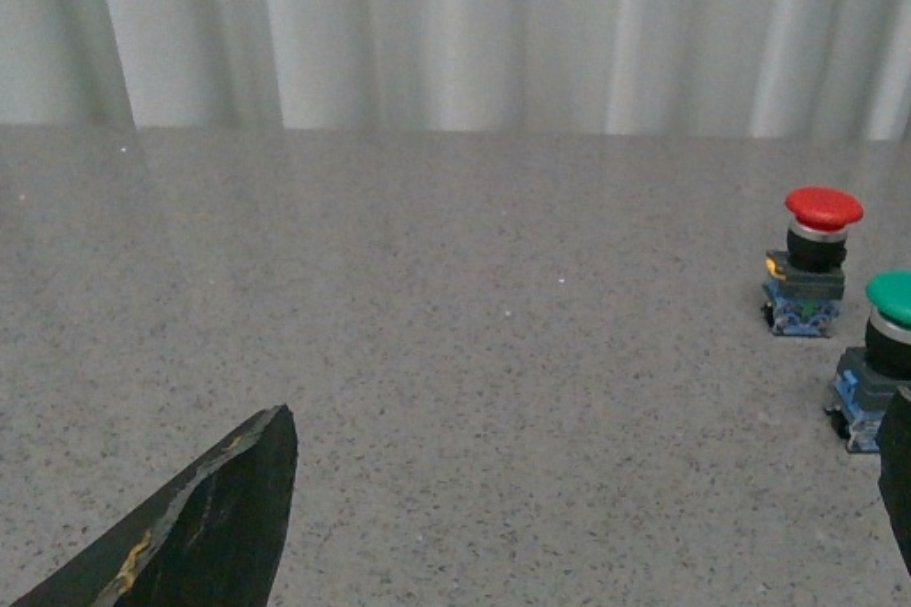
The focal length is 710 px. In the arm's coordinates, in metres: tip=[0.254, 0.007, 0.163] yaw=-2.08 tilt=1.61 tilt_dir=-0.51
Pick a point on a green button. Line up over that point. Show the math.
Green button: pixel (910, 319)
Where the gripper would land: below the image
Offset right in the image ≈ 0.153 m
Offset up in the image ≈ 0.157 m
Image right, in the arm's axes = (cos(yaw), sin(yaw)) = (cos(-2.08), sin(-2.08)) = (-0.487, -0.873)
Image up, in the arm's axes = (-sin(yaw), cos(yaw)) = (0.873, -0.487)
Move = offset right × image right + offset up × image up = 0.153 × (-0.487, -0.873) + 0.157 × (0.873, -0.487) = (0.063, -0.210) m
Target = tip + move = (0.254, 0.007) + (0.063, -0.210) = (0.317, -0.203) m
Distance to move = √(0.063² + (-0.210)²) = 0.219 m
Lined up to begin with (within 0.02 m)? 0.219 ≥ 0.02, so no
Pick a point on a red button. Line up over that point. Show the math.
Red button: pixel (818, 243)
Where the gripper would land: below the image
Offset right in the image ≈ 0.153 m
Offset up in the image ≈ 0.247 m
Image right, in the arm's axes = (cos(yaw), sin(yaw)) = (cos(-2.08), sin(-2.08)) = (-0.487, -0.873)
Image up, in the arm's axes = (-sin(yaw), cos(yaw)) = (0.873, -0.487)
Move = offset right × image right + offset up × image up = 0.153 × (-0.487, -0.873) + 0.247 × (0.873, -0.487) = (0.141, -0.254) m
Target = tip + move = (0.254, 0.007) + (0.141, -0.254) = (0.395, -0.247) m
Distance to move = √(0.141² + (-0.254)²) = 0.291 m
Lined up to begin with (within 0.02 m)? 0.291 ≥ 0.02, so no
